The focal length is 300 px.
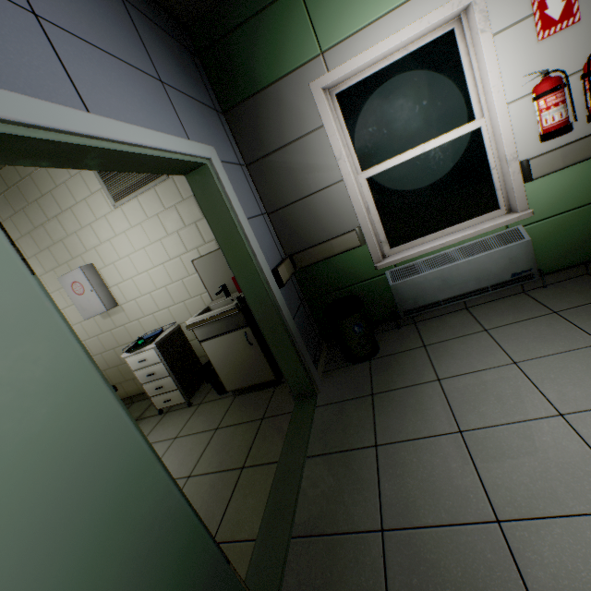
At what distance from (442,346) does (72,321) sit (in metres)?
4.54

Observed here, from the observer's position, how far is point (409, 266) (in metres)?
2.88

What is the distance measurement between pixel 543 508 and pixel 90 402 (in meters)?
1.75

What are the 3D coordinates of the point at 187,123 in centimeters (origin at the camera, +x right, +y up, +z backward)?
(-75, 120, -206)

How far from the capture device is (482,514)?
130 cm

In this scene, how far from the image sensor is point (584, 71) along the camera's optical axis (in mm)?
2105

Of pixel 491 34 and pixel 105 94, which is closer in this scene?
pixel 105 94

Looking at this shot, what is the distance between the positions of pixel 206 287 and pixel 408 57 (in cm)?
292

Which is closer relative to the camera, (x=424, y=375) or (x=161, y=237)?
(x=424, y=375)

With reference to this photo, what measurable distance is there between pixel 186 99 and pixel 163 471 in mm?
2366

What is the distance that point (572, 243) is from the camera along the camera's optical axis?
2586 mm

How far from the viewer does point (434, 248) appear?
2.72 m

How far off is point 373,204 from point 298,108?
1.10 meters

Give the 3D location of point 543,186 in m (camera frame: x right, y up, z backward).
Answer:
(2.09, 0.91, -2.49)

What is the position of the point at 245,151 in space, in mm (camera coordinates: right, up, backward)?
(-485, 1383, -2846)

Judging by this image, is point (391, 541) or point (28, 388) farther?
point (391, 541)

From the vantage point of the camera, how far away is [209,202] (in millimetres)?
2180

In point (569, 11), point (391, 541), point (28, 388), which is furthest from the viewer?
point (569, 11)

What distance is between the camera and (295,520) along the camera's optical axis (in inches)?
64.5

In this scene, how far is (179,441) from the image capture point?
9.34 ft

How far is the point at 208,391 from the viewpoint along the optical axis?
363cm

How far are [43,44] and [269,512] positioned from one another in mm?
2449

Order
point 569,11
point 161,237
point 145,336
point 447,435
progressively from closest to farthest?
point 447,435 → point 569,11 → point 161,237 → point 145,336
